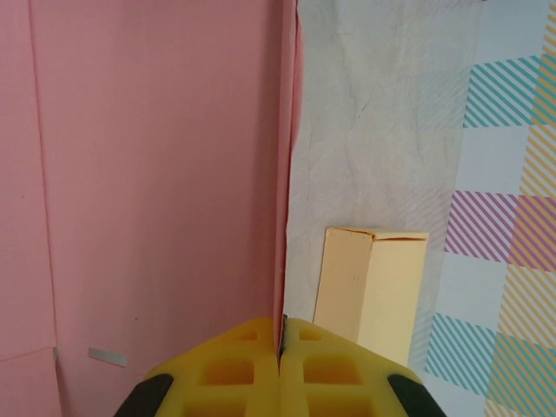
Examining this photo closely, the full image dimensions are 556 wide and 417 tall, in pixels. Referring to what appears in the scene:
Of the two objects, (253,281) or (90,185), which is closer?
(253,281)

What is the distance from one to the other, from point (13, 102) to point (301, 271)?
7.96 inches

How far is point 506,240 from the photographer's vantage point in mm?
430

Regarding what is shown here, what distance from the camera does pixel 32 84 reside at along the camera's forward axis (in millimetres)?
126

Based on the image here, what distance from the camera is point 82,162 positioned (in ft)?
0.406

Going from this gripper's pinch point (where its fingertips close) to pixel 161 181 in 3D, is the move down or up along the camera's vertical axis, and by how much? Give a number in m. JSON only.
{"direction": "up", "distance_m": 0.044}

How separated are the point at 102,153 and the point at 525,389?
51.9 centimetres

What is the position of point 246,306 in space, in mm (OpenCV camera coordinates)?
(-8, 29, 104)

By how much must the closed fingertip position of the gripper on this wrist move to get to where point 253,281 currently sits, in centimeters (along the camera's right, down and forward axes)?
(-0.8, -1.4, 0.9)

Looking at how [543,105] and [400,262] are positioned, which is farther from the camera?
[543,105]

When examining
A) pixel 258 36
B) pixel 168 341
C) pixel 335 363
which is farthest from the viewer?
pixel 168 341

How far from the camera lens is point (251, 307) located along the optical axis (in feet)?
0.339

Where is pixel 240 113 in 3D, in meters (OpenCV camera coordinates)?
(-0.010, -0.027, 0.097)

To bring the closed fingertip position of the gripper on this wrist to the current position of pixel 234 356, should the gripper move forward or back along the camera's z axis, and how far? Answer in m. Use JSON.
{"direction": "back", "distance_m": 0.023}

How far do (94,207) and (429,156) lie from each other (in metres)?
0.382

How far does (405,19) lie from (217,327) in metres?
0.345

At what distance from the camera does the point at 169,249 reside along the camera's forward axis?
114mm

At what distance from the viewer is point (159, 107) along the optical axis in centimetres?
10.8

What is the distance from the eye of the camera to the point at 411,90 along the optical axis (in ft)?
1.166

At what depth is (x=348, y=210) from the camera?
299 mm

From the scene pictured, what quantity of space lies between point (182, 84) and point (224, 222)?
44mm

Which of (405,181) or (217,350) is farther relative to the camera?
(405,181)

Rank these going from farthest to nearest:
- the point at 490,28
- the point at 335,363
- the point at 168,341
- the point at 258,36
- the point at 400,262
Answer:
1. the point at 490,28
2. the point at 400,262
3. the point at 168,341
4. the point at 258,36
5. the point at 335,363

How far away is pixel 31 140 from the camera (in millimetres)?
127

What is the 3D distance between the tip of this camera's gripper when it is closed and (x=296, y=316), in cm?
18.2

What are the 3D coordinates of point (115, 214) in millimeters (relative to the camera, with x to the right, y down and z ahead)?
(-56, 2, 121)

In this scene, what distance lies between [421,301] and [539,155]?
0.753 feet
